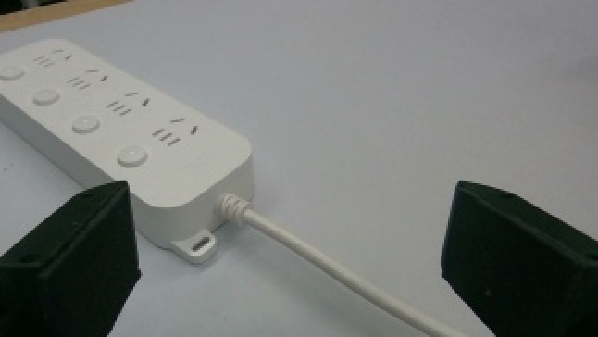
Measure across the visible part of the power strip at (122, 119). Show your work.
Actual size ~ 7.6 cm
Edges: (79, 183), (147, 83)
Apparent size = sqrt((147 - 79)**2 + (183 - 83)**2) = 121 px
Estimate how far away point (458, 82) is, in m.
0.32
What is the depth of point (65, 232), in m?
0.08
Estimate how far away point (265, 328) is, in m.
0.18
